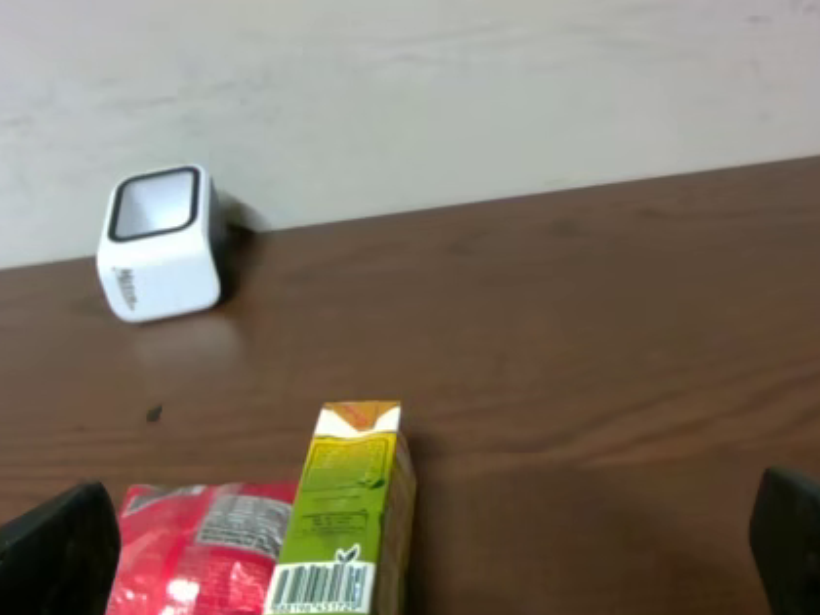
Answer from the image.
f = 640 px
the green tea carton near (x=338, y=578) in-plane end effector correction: left: 28 millimetres; down: 103 millimetres
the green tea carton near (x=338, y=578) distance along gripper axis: 84 millimetres
